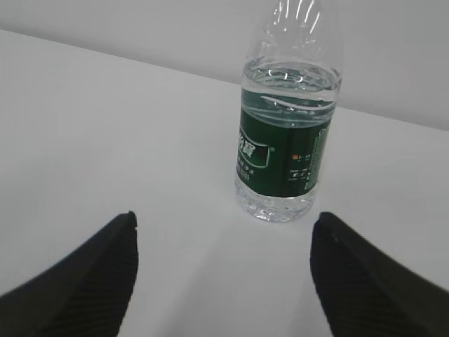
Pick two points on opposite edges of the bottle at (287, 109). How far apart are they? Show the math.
Physical size ≈ 5.6 cm
Edges: (241, 106), (332, 113)
Size in the image = √((332 − 241)² + (113 − 106)²) = 91 px
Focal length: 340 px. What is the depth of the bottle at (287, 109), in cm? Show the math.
Depth = focal length × physical size ÷ size in the image = 340 × 5.6 ÷ 91 = 20.9 cm
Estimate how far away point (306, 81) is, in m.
0.20
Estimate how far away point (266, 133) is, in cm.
21.0
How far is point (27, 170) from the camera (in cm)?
28.9
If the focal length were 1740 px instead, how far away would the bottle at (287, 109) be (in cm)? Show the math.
Depth = focal length × physical size ÷ size in the image = 1740 × 5.6 ÷ 91 = 107.1 cm
